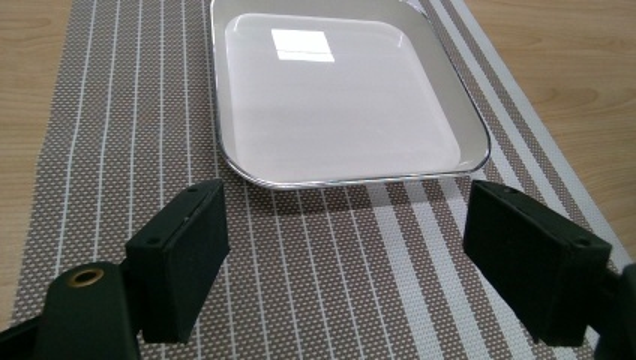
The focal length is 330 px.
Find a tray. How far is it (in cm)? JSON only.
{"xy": [341, 90], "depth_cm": 20.5}
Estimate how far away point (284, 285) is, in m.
0.142
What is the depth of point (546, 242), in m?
0.067
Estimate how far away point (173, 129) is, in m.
0.167
